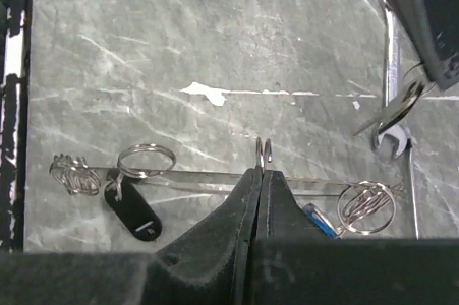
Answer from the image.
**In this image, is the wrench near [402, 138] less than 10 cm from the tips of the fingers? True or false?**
False.

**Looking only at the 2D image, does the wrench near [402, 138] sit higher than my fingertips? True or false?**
True.

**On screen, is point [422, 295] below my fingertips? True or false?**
True.

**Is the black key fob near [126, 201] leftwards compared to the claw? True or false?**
True.

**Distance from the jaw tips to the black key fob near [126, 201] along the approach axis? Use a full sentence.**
Counting only the direction the gripper points, the black key fob near [126, 201] is ahead of the jaw tips by 7.2 cm.

